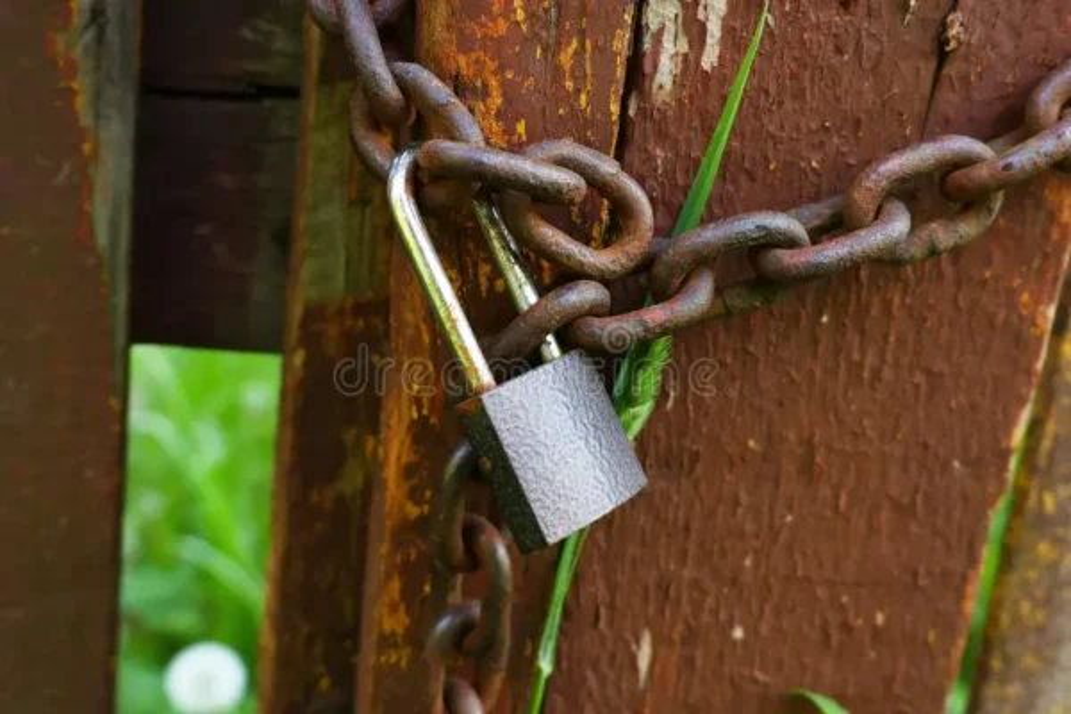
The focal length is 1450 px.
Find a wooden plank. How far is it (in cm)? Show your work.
Location: (213, 222)
Opposite edges: (204, 345), (220, 100)
Apparent span = sqrt((220 - 204)^2 + (345 - 100)^2) = 246 px
Physical span: about 6.9 cm
Depth = focal length * physical span / apparent span = 1450 * 6.9 / 246 = 40.7 cm
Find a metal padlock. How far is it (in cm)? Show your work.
Location: (527, 411)
Opposite edges: (398, 157), (591, 522)
Apparent span = sqrt((591 - 398)^2 + (522 - 157)^2) = 413 px
Physical span: about 9.2 cm
Depth = focal length * physical span / apparent span = 1450 * 9.2 / 413 = 32.3 cm
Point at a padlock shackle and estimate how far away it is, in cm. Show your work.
Location: (434, 275)
Opposite edges: (391, 165), (481, 393)
Apparent span = sqrt((481 - 391)^2 + (393 - 165)^2) = 245 px
Physical span: about 5.4 cm
Depth = focal length * physical span / apparent span = 1450 * 5.4 / 245 = 32.0 cm
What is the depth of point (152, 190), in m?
0.408
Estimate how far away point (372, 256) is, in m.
0.395
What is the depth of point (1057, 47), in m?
0.349
